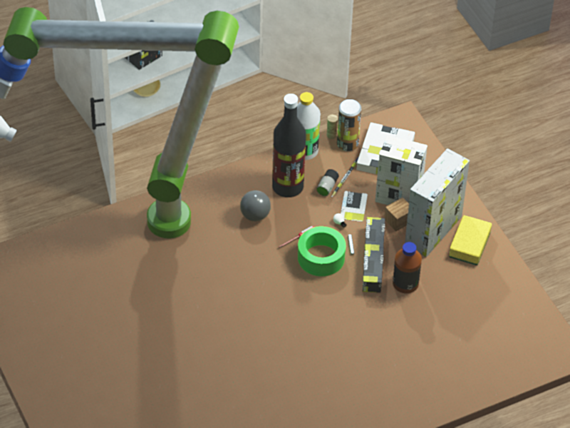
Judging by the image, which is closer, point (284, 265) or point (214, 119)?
point (284, 265)

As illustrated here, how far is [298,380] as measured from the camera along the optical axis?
15.107 feet

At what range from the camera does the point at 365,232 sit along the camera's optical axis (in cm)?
485.8

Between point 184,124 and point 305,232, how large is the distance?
43.3 cm

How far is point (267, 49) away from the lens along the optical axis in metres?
6.085

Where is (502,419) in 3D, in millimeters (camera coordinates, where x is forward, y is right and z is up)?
(5386, 562, -531)

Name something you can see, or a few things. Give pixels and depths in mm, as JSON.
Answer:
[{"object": "ball", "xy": [255, 205], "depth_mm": 4843}, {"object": "can", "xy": [348, 125], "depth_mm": 4967}]

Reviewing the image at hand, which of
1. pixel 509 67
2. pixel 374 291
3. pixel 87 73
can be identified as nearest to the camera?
pixel 374 291

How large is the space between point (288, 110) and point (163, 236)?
42.0 cm

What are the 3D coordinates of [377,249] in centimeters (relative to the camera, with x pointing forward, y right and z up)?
(479.9, 21.4, -8.1)

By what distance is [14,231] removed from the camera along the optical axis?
5.754m

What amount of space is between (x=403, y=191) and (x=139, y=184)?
120.8cm

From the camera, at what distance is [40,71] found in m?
6.148

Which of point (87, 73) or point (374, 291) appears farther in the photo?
point (87, 73)

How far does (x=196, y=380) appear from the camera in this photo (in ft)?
15.088

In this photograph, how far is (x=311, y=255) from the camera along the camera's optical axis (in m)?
4.773

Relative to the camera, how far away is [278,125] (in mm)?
4808

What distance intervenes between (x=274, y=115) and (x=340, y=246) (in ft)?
4.340
